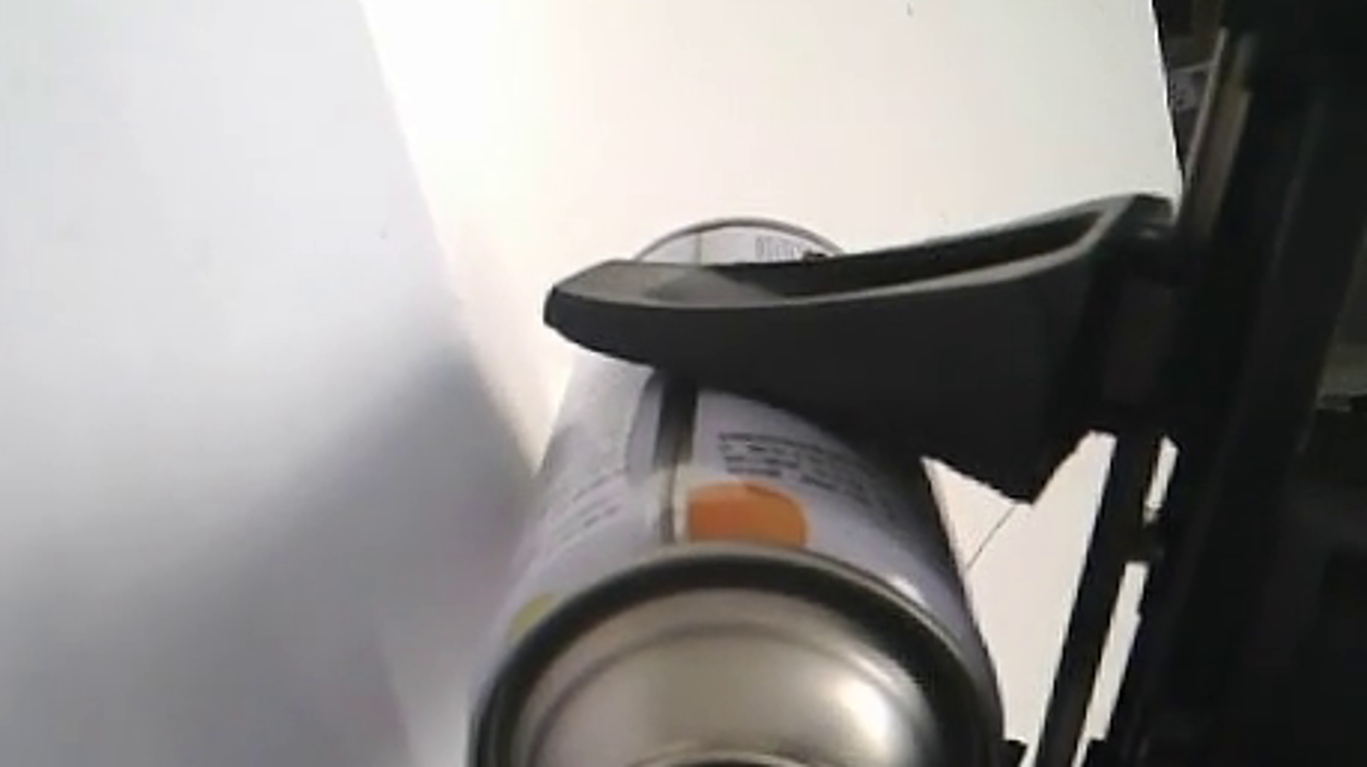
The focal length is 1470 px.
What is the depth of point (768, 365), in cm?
17.1
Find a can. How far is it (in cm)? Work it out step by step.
Location: (738, 619)
Endpoints: (503, 615), (1000, 745)
Apparent size = sqrt((1000 - 503)^2 + (745 - 615)^2) = 514 px
Actual size: about 5.1 cm
Distance = focal length * actual size / apparent size = 1470 * 5.1 / 514 = 14.6 cm
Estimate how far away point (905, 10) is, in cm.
41.1
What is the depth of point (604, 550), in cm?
14.0
